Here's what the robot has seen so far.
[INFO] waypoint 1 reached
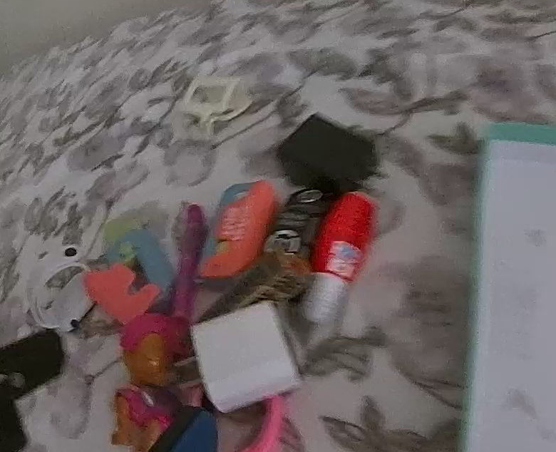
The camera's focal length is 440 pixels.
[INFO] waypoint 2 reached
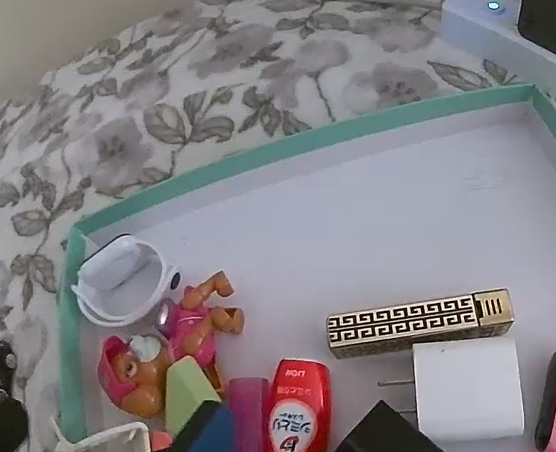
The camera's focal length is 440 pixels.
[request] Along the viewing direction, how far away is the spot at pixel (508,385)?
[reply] 5.5 inches
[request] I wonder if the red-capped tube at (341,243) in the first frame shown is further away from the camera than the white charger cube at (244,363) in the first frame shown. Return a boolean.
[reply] true
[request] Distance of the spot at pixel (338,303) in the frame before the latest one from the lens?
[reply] 9.0 inches
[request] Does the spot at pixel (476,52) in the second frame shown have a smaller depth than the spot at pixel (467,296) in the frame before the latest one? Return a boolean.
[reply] false
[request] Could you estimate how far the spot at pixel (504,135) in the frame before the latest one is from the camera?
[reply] 9.3 inches
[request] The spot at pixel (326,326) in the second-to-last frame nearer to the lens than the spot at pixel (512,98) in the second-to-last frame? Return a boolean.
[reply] true
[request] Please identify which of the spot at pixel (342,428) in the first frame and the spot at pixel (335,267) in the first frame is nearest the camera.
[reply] the spot at pixel (342,428) in the first frame
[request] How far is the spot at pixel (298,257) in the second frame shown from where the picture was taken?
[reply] 8.9 inches
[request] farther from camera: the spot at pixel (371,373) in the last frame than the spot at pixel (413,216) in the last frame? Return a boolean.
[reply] false
